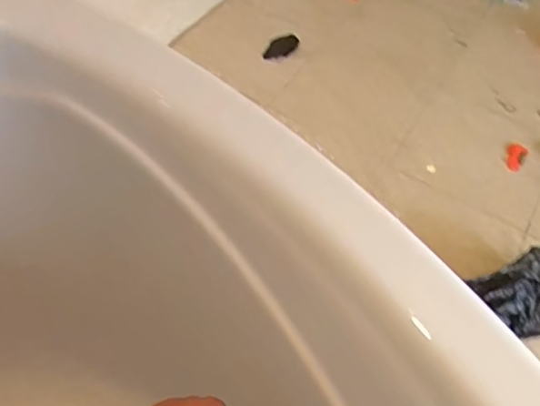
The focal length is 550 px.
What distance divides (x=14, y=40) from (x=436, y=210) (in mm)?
827

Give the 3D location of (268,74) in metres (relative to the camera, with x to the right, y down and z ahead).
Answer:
(-0.003, -0.298, 1.280)

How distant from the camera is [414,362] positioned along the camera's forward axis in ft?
1.735

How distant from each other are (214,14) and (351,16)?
1.174 ft

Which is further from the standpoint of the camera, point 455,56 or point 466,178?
point 455,56

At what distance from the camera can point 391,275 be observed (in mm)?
521

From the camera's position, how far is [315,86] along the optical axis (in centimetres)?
126.9

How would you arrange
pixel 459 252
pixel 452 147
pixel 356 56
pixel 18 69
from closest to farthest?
pixel 18 69, pixel 459 252, pixel 452 147, pixel 356 56

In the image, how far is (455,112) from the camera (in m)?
1.224

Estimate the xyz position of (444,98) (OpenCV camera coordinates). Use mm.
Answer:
(396, -237, 1255)

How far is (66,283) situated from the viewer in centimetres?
75.5

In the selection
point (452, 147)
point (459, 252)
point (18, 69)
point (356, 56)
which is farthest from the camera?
point (356, 56)

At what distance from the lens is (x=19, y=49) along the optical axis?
1.583 ft

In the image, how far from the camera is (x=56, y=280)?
2.454 ft

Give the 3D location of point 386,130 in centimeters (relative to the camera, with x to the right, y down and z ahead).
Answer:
(25.2, -15.6, 119.2)

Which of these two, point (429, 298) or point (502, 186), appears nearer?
point (429, 298)

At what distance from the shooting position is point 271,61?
1303 millimetres

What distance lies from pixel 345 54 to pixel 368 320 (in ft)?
3.086

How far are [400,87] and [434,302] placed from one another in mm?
866

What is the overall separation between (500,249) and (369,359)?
1.954 ft

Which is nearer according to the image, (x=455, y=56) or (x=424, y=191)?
(x=424, y=191)

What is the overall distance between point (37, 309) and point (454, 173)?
0.815 metres

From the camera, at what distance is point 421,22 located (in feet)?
4.719
